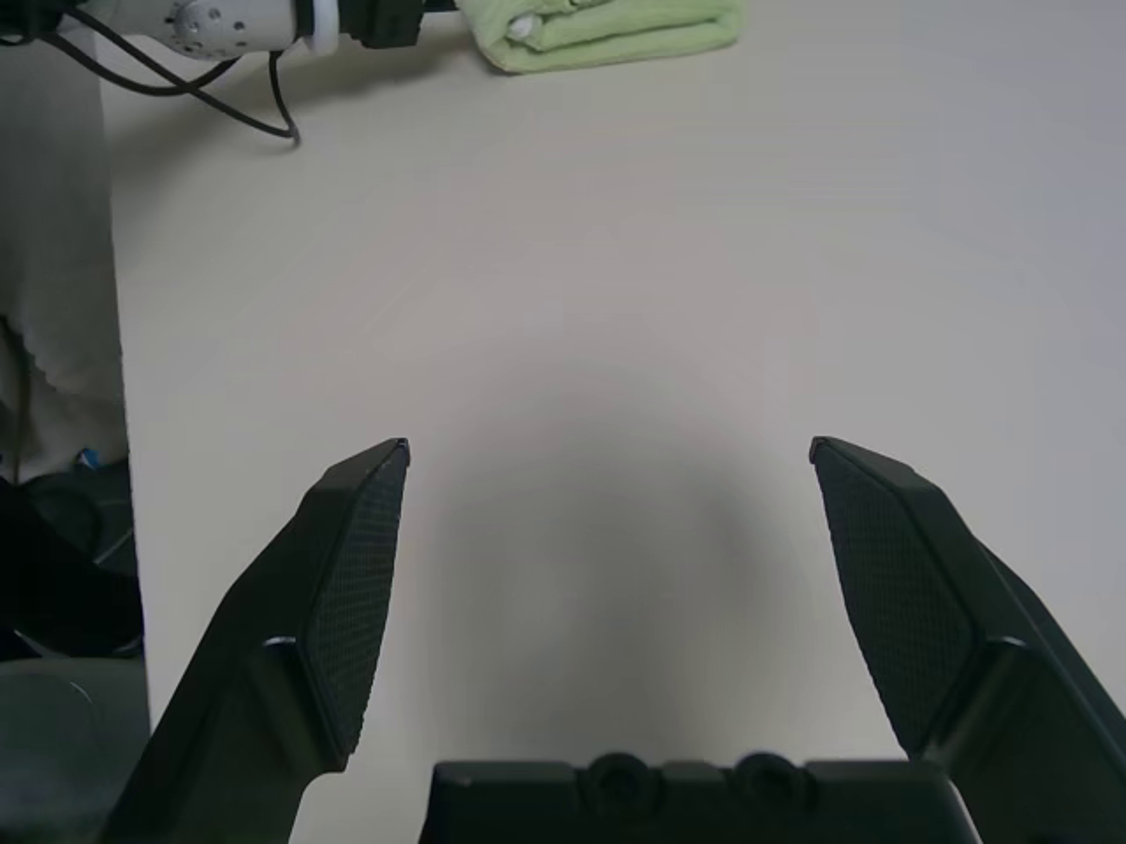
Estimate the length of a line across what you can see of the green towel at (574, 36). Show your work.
Actual size ≈ 14.8 cm
Edge pixels: (475, 36), (738, 36)
Apparent size = 738 − 475 = 263 px
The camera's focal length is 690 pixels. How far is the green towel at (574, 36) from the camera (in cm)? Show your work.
Distance = focal length × actual size / apparent size = 690 × 14.8 / 263 = 38.8 cm
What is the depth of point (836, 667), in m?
0.188
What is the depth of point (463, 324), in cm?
28.3
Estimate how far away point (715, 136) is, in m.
0.337
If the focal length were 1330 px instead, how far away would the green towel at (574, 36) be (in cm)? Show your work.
Distance = focal length × actual size / apparent size = 1330 × 14.8 / 263 = 74.8 cm
